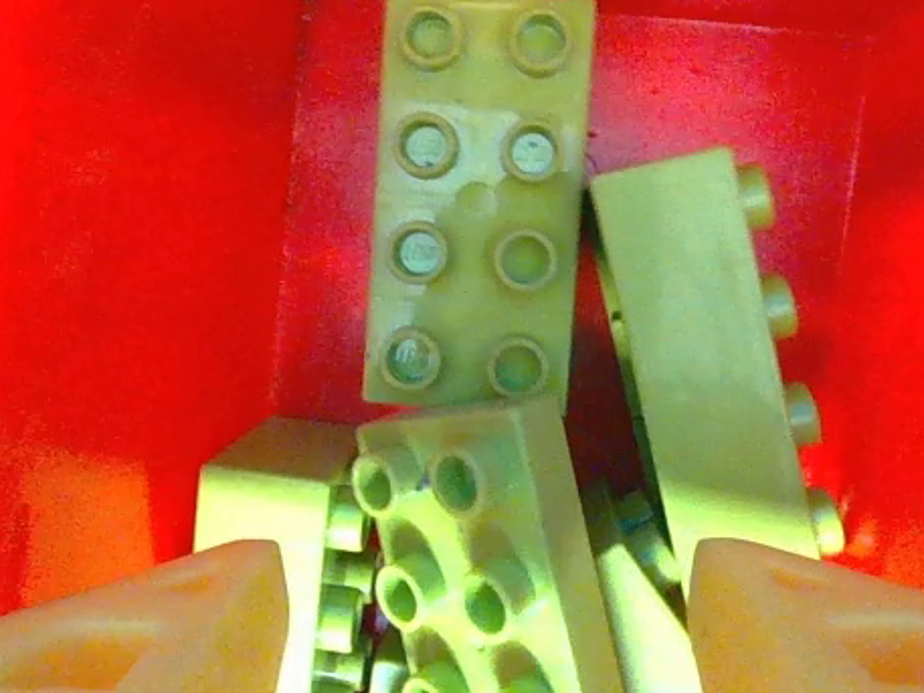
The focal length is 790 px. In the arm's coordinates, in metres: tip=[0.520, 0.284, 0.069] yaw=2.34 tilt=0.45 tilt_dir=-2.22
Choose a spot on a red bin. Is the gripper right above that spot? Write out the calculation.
Red bin: pixel (87, 196)
Going straight down, the gripper lands at: (491, 549)
Gap right in the picture ≈ -0.042 m
Gap up in the picture ≈ 0.045 m
Picture right, in the arm's axes = (cos(yaw), sin(yaw)) = (cos(2.34), sin(2.34)) = (-0.696, 0.718)
Picture up, in the arm's axes = (-sin(yaw), cos(yaw)) = (-0.718, -0.696)
Move = gap right · picture right + gap up · picture up = -0.042 · (-0.696, 0.718) + 0.045 · (-0.718, -0.696) = (-0.003, -0.061) m
Goal = tip + move = (0.520, 0.284) + (-0.003, -0.061) = (0.517, 0.223) m
Length of the move = √((-0.003)² + (-0.061)²) = 0.061 m
Lined up (within 0.02 m)? 0.061 ≥ 0.02, so no
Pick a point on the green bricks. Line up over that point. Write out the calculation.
Green bricks: pixel (476, 196)
Going straight down, the gripper lands at: (491, 549)
Gap right in the picture ≈ -0.001 m
Gap up in the picture ≈ 0.047 m
Picture right, in the arm's axes = (cos(yaw), sin(yaw)) = (cos(2.34), sin(2.34)) = (-0.696, 0.718)
Picture up, in the arm's axes = (-sin(yaw), cos(yaw)) = (-0.718, -0.696)
Move = gap right · picture right + gap up · picture up = -0.001 · (-0.696, 0.718) + 0.047 · (-0.718, -0.696) = (-0.033, -0.033) m
Goal = tip + move = (0.520, 0.284) + (-0.033, -0.033) = (0.487, 0.251) m
Length of the move = √((-0.033)² + (-0.033)²) = 0.047 m
Already lined up (within 0.02 m)? 0.047 ≥ 0.02, so no
